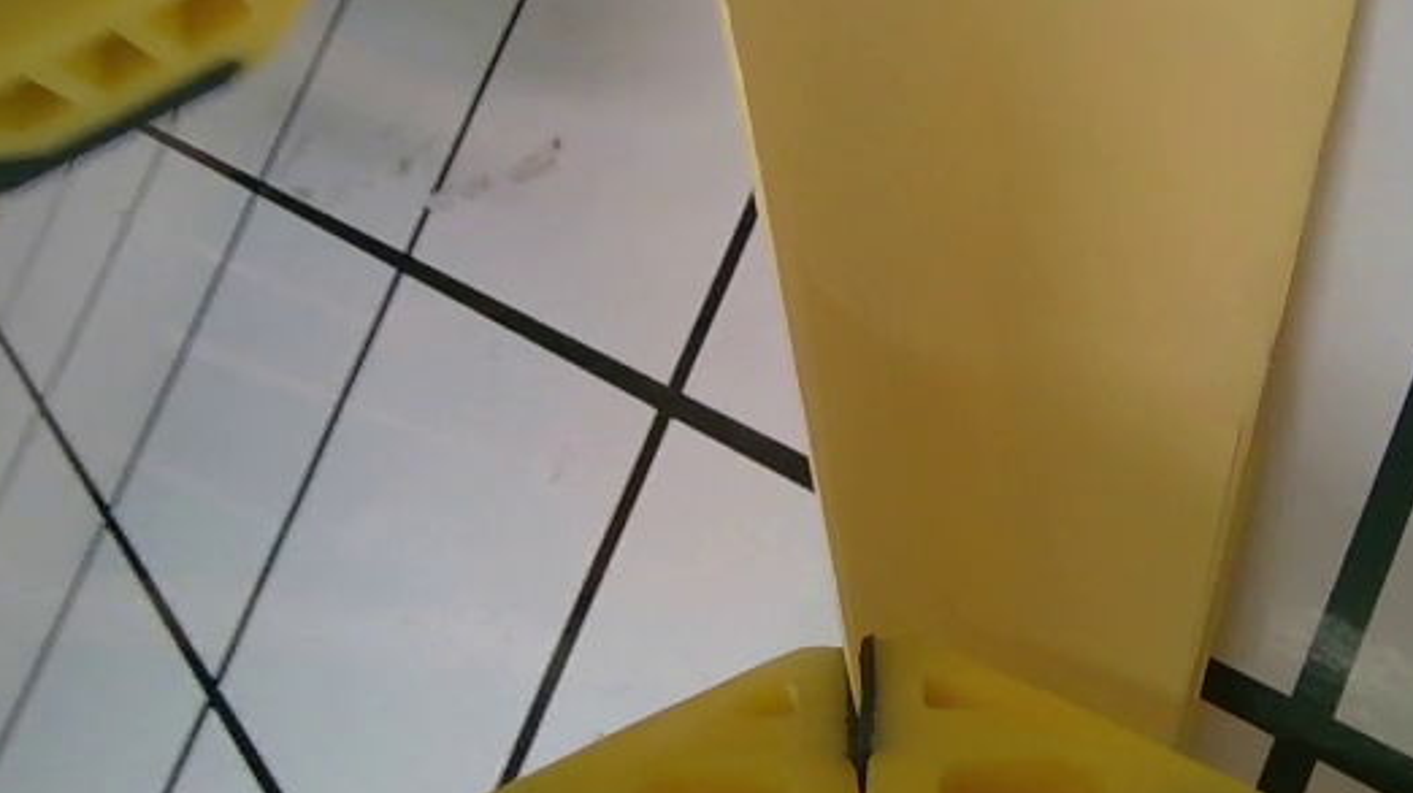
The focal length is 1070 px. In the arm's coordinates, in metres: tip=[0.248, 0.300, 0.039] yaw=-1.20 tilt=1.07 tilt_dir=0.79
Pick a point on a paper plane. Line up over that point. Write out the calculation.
Paper plane: at (1059, 193)
Going straight down, the gripper lands at: (1032, 728)
Error right in the picture ~ 0.013 m
Error up in the picture ~ 0.059 m
Picture right, in the arm's axes = (cos(yaw), sin(yaw)) = (cos(-1.20), sin(-1.20)) = (0.362, -0.932)
Picture up, in the arm's axes = (-sin(yaw), cos(yaw)) = (0.932, 0.362)
Move = error right * picture right + error up * picture up = 0.013 * (0.362, -0.932) + 0.059 * (0.932, 0.362) = (0.060, 0.009) m
Goal = tip + move = (0.248, 0.300) + (0.060, 0.009) = (0.308, 0.309) m
Length of the move = sqrt(0.060**2 + 0.009**2) = 0.061 m
Lined up before the move (within 0.02 m)? 0.061 >= 0.02, so no
